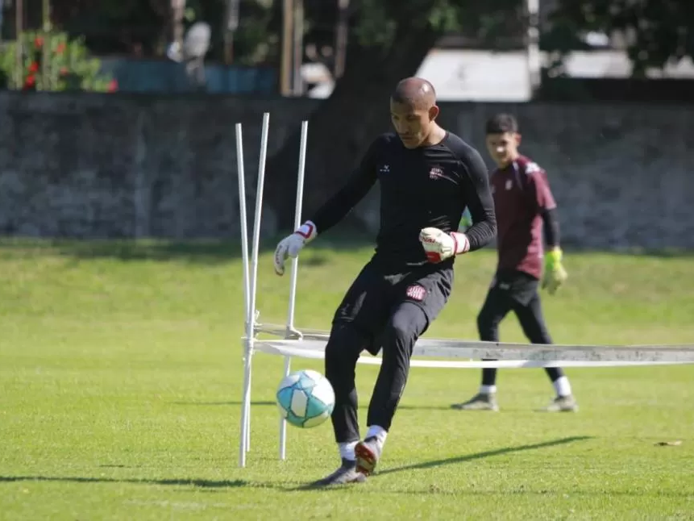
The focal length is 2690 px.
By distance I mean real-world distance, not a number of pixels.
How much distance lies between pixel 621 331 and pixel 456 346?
74.9ft

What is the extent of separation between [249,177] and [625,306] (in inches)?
430

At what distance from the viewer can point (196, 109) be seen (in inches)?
1964

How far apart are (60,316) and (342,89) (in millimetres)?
15139

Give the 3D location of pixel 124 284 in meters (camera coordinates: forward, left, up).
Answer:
(41.08, 3.40, -0.36)

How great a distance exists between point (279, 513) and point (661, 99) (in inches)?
2225

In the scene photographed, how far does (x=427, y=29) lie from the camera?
1860 inches

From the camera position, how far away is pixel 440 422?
21247 mm

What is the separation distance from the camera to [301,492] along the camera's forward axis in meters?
13.9

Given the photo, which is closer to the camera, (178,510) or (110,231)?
(178,510)

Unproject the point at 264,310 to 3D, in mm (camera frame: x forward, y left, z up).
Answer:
(39318, 1203, -737)

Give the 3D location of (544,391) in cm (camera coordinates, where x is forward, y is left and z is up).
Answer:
(2746, -202, -134)

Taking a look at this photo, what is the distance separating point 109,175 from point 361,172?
33.8 metres

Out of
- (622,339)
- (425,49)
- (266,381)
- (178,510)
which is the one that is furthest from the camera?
(425,49)

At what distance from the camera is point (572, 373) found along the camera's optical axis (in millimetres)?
31661

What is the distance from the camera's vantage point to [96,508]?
12.7 metres

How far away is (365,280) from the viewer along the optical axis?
15.3 meters

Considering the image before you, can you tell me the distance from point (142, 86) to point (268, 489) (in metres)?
55.2

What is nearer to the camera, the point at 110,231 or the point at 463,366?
the point at 463,366

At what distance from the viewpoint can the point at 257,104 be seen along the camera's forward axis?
50132 millimetres

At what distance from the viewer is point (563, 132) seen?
1967 inches

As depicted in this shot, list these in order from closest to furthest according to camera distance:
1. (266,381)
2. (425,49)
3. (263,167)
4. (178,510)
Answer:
(178,510) → (263,167) → (266,381) → (425,49)

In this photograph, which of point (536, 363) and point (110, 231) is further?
point (110, 231)
